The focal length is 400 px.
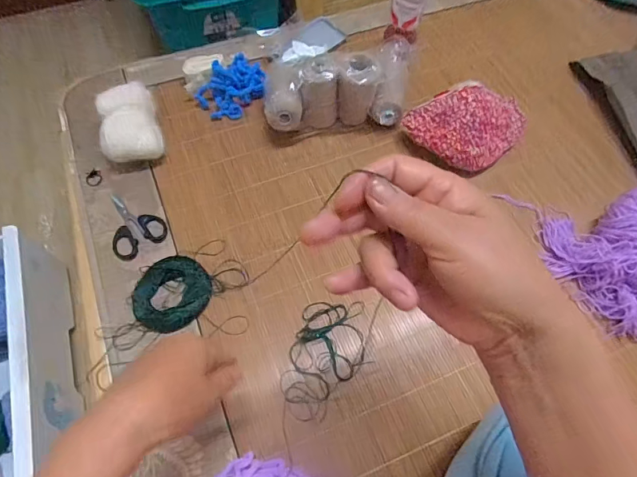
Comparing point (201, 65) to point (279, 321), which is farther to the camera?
point (201, 65)

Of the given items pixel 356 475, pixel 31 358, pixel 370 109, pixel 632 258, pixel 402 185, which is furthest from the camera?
pixel 31 358

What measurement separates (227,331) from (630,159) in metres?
0.688

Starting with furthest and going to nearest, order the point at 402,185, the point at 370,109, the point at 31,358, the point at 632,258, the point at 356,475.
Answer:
the point at 31,358, the point at 370,109, the point at 632,258, the point at 356,475, the point at 402,185

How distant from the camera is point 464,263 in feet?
0.658

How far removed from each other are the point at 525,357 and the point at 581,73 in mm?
731

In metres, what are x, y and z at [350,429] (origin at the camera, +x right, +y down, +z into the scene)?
(0.039, 0.228, 0.471)

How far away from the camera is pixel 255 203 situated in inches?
24.16

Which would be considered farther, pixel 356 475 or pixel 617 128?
pixel 617 128

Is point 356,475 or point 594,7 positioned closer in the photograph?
point 356,475

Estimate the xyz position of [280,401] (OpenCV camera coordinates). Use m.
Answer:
(-0.046, 0.199, 0.484)

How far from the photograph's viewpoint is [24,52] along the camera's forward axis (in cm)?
151.5

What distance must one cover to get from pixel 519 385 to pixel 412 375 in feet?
0.972

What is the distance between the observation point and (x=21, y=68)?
1.507m

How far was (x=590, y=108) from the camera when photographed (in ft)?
2.292

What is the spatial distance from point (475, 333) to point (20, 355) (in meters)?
0.893

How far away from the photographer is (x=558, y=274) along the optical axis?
1.795 ft

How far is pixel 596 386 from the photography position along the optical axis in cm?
20.2

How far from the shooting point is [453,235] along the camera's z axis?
0.205 m

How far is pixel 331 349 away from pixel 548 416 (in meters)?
0.320

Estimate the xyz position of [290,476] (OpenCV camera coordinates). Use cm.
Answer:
(-3.0, 26.2, 43.6)

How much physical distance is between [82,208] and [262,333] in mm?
346

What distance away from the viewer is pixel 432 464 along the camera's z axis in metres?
0.459
